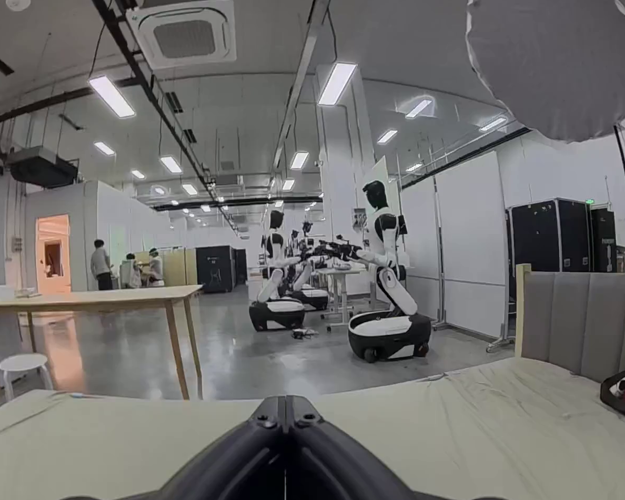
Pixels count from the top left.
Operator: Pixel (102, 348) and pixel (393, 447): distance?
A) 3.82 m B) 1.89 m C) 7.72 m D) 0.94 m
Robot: A) 3.82 m
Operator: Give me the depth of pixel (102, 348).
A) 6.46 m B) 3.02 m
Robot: B) 3.02 m
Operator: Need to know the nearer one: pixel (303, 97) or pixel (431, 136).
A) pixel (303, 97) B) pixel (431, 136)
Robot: A) pixel (303, 97)
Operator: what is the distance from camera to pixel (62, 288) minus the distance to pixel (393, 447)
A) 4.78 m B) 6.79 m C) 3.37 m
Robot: A) 4.78 m
